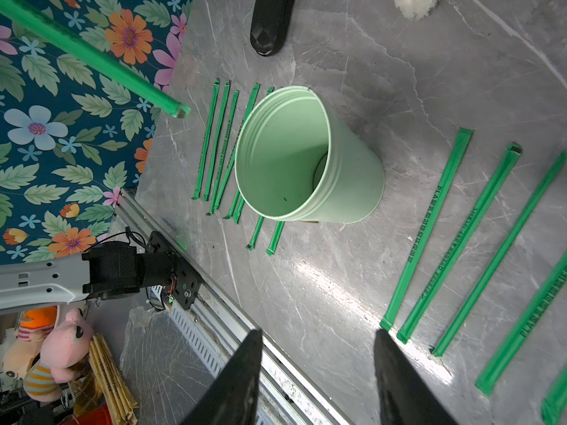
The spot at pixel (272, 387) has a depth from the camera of 0.377 m.
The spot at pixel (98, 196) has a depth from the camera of 0.713 m.
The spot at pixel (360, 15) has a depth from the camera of 0.328 m.
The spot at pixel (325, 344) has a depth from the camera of 0.329 m.
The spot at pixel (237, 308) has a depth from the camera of 0.432 m.
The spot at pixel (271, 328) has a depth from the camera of 0.387 m.
